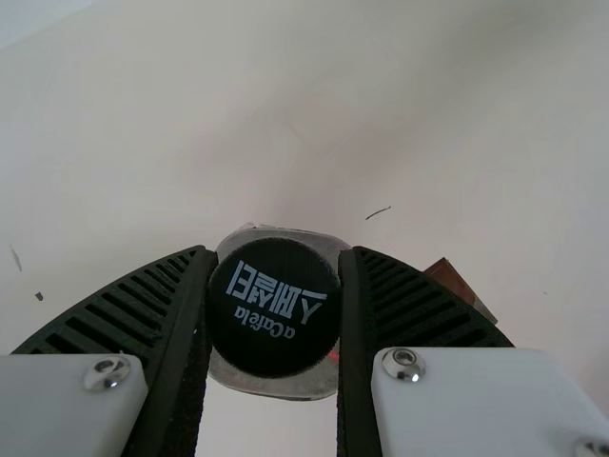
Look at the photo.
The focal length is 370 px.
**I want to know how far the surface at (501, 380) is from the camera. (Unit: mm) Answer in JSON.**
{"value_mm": 64}

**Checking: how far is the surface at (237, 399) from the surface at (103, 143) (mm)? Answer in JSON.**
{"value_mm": 225}

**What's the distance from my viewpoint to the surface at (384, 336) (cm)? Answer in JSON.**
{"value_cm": 8.4}

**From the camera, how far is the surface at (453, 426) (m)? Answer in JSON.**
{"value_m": 0.057}

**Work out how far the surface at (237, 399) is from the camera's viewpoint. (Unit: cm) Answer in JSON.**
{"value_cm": 24.8}

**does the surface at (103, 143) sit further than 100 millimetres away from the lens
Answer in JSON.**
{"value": true}

